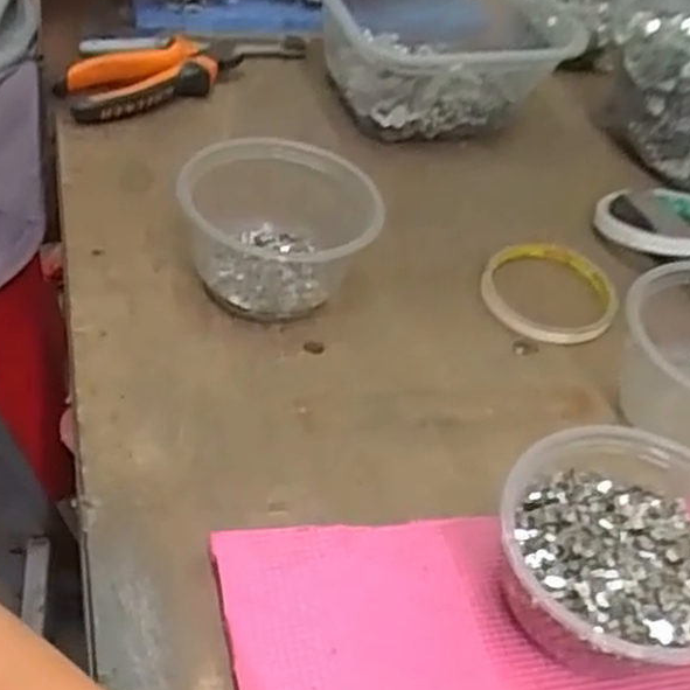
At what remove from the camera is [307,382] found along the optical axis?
0.513 metres

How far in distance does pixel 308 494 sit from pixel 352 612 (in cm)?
7.8

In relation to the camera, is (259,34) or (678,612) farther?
(259,34)

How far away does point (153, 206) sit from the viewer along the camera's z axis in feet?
1.961

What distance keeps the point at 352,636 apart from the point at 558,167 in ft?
1.392

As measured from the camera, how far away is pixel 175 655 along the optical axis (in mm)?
376

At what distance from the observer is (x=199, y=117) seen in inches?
26.91

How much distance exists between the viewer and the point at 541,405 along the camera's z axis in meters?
0.535

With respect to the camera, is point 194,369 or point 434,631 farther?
point 194,369

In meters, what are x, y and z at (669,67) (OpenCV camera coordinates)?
(0.214, -0.183, 0.688)

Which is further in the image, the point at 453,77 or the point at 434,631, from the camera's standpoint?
the point at 453,77

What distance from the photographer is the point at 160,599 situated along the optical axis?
1.295ft

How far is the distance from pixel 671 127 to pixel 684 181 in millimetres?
43

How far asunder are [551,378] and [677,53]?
0.270 meters

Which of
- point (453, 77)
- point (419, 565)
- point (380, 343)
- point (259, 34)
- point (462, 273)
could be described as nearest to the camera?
point (419, 565)

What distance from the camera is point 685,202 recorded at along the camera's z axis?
2.233 ft

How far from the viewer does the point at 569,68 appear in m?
0.803

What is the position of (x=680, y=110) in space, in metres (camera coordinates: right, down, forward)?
(0.224, -0.156, 0.692)

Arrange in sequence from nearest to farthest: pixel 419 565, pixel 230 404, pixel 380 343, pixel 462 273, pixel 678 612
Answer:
pixel 678 612
pixel 419 565
pixel 230 404
pixel 380 343
pixel 462 273

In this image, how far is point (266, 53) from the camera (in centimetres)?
76.0

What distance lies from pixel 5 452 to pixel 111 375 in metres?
0.458

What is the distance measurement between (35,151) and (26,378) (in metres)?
0.349

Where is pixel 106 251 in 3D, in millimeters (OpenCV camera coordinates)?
(-148, -57, 558)
